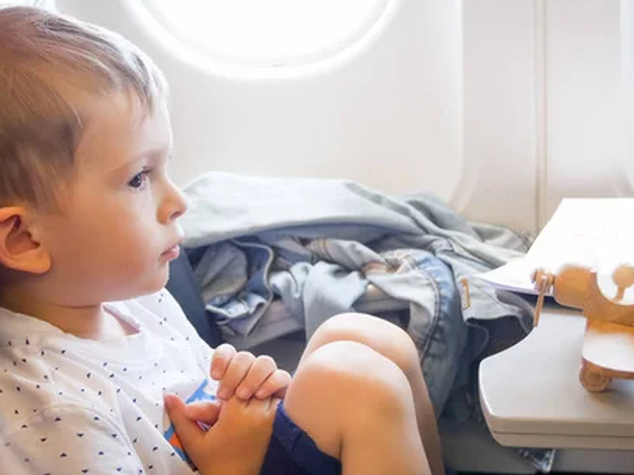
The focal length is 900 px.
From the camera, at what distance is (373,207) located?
128 cm

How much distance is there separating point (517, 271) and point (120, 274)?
387mm

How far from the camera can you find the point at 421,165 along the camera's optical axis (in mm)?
1431

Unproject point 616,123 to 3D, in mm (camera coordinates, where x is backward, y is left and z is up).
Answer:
(-1284, -429, 163)

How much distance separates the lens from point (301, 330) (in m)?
1.23

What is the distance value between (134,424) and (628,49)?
2.92 ft

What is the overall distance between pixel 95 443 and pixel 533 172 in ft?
2.76

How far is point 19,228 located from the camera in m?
0.78

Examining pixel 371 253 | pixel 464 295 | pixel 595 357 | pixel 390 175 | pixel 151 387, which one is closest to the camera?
pixel 595 357

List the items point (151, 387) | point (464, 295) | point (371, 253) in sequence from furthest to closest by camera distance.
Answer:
point (371, 253) → point (464, 295) → point (151, 387)

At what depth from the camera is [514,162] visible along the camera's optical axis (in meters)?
1.35

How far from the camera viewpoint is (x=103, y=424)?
732mm

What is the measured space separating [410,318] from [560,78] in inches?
16.6

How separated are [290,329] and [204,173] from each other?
1.25 feet

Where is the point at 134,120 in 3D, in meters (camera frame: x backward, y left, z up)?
(-0.80, 0.16, 0.10)

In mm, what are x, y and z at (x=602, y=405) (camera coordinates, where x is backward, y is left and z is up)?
(-666, -213, -125)

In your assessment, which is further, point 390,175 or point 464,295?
point 390,175

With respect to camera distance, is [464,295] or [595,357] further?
[464,295]

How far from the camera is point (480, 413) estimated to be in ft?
4.08

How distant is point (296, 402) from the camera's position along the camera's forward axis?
0.81m

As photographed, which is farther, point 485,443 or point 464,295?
point 485,443

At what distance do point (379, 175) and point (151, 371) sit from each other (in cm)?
69

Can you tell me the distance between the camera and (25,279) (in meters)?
0.82
